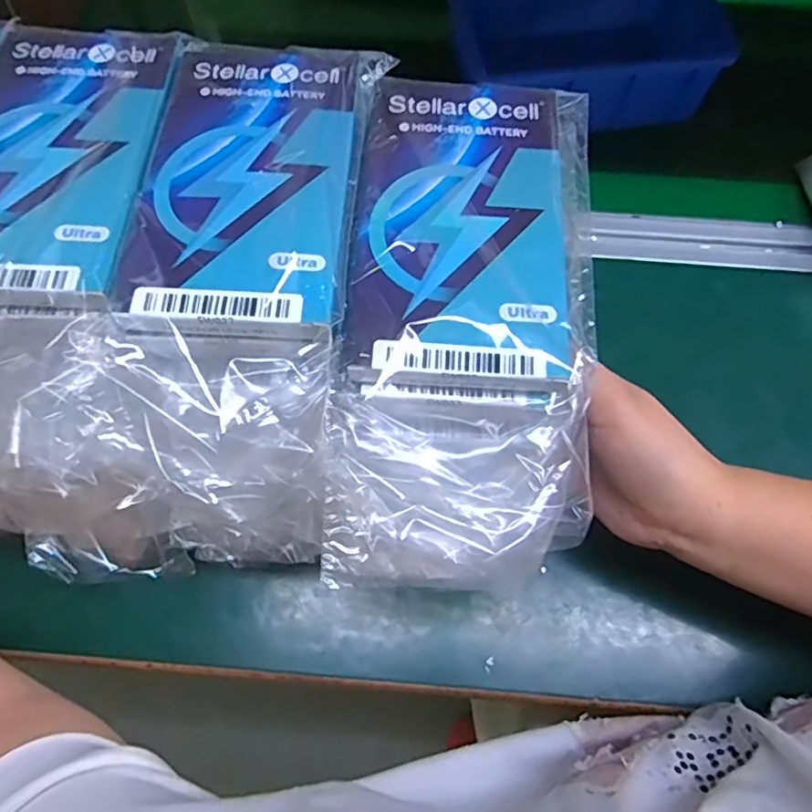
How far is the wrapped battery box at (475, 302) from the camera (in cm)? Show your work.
Endpoints: (475, 86), (452, 588)
Actual size ≈ 18.6 cm
Size in the image = √((475 − 452)² + (588 − 86)²) = 503 px
Focal length ≈ 600 px
Depth = focal length × actual size / size in the image = 600 × 18.6 / 503 = 22.2 cm
